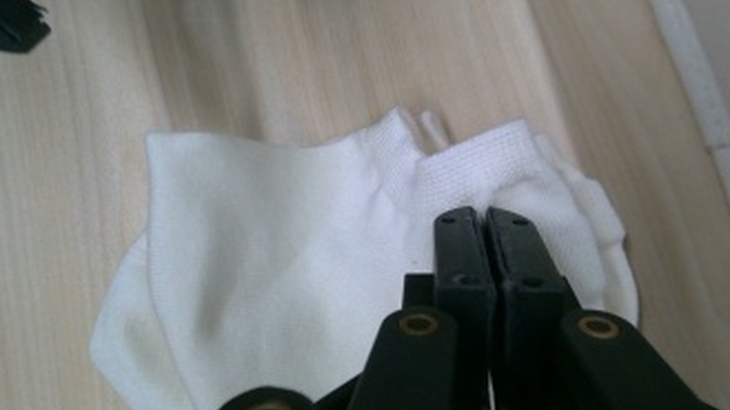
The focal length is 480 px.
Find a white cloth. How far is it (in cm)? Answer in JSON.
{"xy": [254, 293], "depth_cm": 10.7}
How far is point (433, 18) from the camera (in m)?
0.16
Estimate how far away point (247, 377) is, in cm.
10.3
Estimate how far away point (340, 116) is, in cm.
15.4
